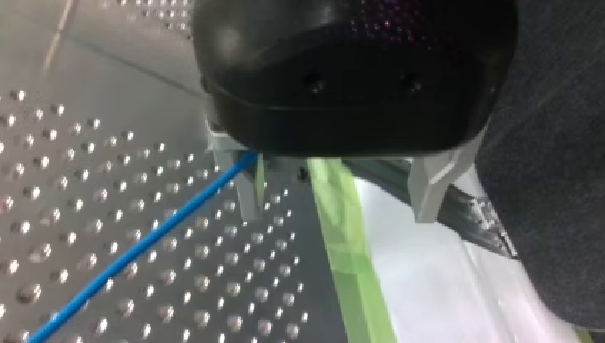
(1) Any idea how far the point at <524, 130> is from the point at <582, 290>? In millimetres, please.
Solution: Roughly 238 millimetres in a straight line.
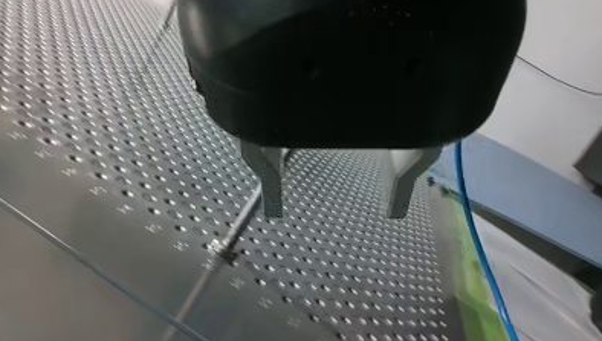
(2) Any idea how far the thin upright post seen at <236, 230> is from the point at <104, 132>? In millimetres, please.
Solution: Roughly 135 millimetres in a straight line.
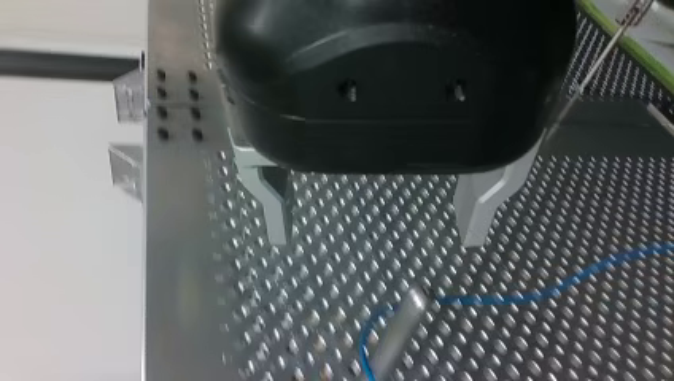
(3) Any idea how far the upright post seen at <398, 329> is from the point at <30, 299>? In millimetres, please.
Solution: Roughly 276 millimetres in a straight line.
